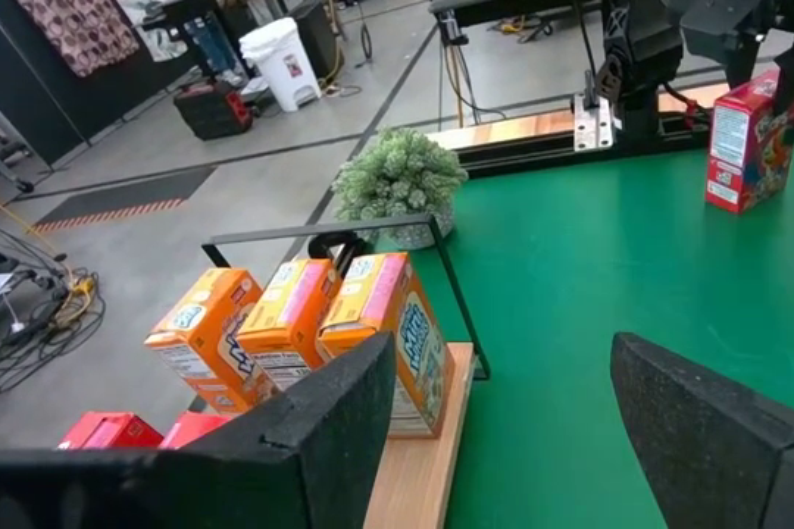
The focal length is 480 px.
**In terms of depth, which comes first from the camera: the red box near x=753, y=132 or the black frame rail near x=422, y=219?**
The black frame rail.

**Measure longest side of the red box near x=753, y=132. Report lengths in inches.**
5.2 in.

